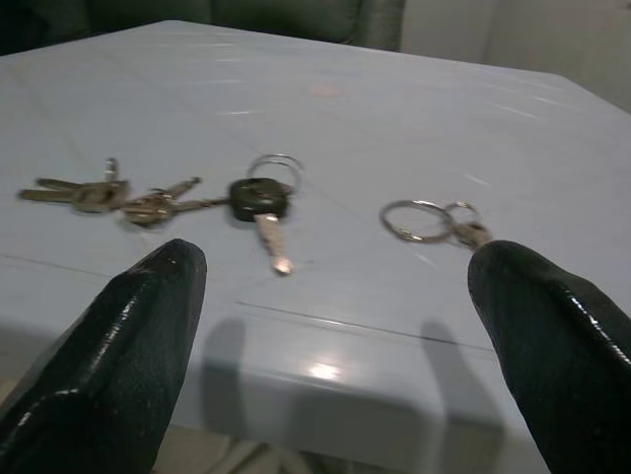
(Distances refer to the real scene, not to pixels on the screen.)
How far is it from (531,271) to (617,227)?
0.216m

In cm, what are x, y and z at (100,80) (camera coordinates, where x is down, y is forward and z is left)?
(-16.6, 42.9, 22.7)

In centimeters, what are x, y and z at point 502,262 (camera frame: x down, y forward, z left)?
(0.6, 8.9, -4.1)

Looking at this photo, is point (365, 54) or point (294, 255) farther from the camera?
point (365, 54)

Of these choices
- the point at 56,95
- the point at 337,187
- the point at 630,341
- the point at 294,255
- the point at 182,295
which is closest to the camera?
the point at 630,341

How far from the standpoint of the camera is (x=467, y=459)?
13.3cm

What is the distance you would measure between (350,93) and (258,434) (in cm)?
40.1

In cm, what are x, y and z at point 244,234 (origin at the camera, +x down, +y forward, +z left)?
(-0.1, 20.6, 3.5)

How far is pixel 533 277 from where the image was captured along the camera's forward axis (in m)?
0.078

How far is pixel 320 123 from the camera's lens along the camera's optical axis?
0.369 metres

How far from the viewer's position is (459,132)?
38.1 cm

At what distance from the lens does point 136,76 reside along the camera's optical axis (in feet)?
1.486

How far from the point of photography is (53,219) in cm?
20.6

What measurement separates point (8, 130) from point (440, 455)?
34.7cm

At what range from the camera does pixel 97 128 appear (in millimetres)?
315

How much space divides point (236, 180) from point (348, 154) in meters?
0.094

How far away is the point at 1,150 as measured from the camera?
0.268 m

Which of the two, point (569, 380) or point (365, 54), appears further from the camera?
point (365, 54)

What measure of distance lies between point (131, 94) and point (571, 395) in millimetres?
429

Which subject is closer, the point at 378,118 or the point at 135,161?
the point at 135,161

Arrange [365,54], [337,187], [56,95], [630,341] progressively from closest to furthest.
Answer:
1. [630,341]
2. [337,187]
3. [56,95]
4. [365,54]

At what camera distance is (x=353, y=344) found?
0.152 m

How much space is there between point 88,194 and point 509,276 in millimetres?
215
